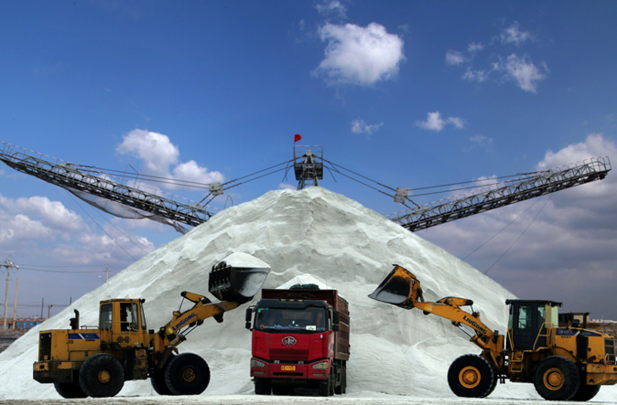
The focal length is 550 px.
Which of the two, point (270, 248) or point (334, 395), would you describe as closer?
point (334, 395)

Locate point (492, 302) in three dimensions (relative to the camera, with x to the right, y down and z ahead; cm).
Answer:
(904, 492, 2699)

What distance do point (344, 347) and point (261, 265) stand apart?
3.79 metres

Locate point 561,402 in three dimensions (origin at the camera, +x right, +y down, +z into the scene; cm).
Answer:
(608, 482, 1314)

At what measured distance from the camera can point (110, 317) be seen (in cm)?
1443

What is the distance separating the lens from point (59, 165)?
36788 mm

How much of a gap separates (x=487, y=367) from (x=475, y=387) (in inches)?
24.4

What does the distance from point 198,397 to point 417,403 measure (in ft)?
16.8

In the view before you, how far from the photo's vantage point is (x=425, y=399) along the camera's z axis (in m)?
13.8

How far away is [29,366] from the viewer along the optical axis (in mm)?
20719

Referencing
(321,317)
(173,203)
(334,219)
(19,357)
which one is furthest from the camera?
(173,203)

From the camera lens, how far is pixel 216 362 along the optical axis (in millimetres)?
18986

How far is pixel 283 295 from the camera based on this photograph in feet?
53.0

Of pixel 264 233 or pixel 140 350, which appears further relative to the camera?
pixel 264 233

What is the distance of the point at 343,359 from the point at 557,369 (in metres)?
5.95

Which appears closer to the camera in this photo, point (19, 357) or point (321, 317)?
point (321, 317)

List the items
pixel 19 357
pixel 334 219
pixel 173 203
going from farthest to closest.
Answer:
pixel 173 203 → pixel 334 219 → pixel 19 357

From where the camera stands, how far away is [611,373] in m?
14.1

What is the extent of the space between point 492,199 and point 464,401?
27.6 metres

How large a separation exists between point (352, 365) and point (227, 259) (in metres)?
6.00

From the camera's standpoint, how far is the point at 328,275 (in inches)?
929

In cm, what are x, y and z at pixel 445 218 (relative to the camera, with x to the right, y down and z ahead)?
(955, 116, 3830)

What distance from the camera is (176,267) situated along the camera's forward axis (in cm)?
2557
